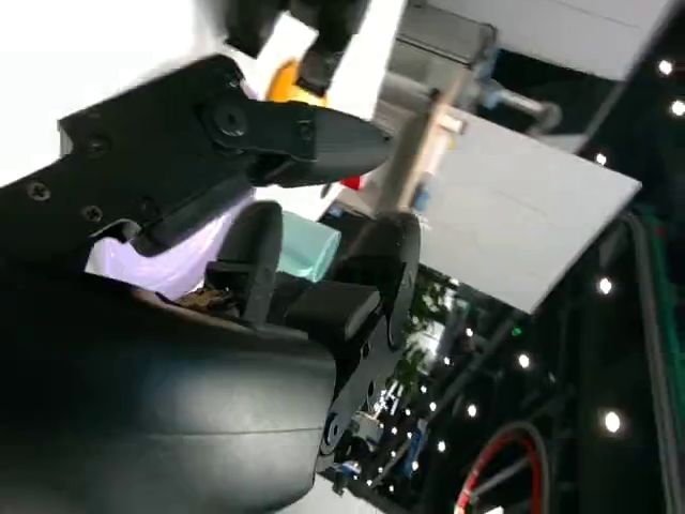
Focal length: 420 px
Operator: Please identify which of point column 617, row 304 and point column 31, row 115 is nearest the camera.
Robot: point column 31, row 115
Operator: Estimate the camera's range to point column 595, row 441. Measure in m.
Robot: 3.13
Operator: Taking 2 meters as the threshold, is point column 437, row 193 beyond it from the camera?
Robot: Yes
Operator: How much extra distance from the camera does point column 547, row 450 have compared with point column 437, row 243? Measure in m.
Robot: 1.19
Operator: need distance point column 595, row 441 to point column 547, row 450
Measure in m.
Robot: 0.76
